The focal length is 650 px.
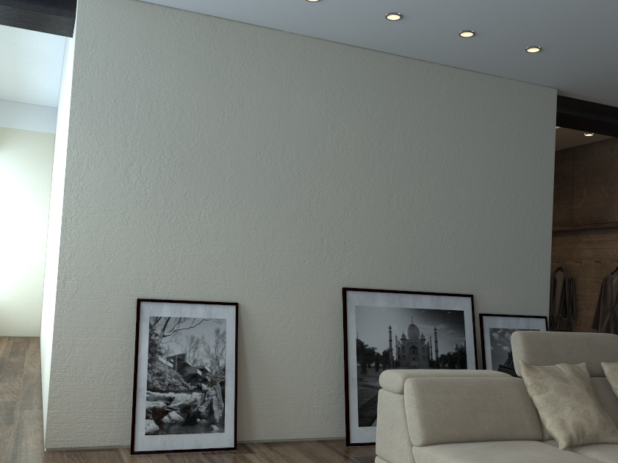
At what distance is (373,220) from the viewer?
5053 mm

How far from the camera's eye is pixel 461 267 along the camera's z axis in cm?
535

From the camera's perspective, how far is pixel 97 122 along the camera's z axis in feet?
14.1

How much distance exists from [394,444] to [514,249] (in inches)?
106

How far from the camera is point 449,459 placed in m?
2.97

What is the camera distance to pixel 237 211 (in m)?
4.63

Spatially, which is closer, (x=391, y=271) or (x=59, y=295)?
(x=59, y=295)

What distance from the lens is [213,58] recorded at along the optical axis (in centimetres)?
463

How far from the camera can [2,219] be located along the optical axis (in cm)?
1082

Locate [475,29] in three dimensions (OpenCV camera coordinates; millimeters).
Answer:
(1164, -1418, 4634)

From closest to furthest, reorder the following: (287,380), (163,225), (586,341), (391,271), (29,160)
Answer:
(586,341) → (163,225) → (287,380) → (391,271) → (29,160)

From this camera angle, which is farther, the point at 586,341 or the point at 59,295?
the point at 59,295

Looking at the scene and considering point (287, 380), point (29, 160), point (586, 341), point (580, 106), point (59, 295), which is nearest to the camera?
point (586, 341)

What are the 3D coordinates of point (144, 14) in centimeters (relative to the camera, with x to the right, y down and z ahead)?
(-112, -147, 446)

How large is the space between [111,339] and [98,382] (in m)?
0.28

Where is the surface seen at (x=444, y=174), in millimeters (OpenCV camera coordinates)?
(1098, -462, 5329)

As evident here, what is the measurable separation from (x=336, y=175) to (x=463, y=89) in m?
1.40

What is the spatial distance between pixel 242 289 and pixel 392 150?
1634mm

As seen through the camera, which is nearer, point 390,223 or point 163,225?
point 163,225

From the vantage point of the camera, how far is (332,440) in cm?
479

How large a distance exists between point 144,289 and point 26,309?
7534mm

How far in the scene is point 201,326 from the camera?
14.6ft

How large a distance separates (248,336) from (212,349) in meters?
0.30
